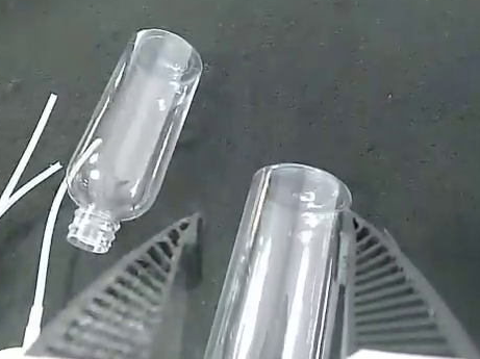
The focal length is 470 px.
the bottle seen at 118,167 len (m): 0.109
the bottle seen at 118,167 width (m): 0.040
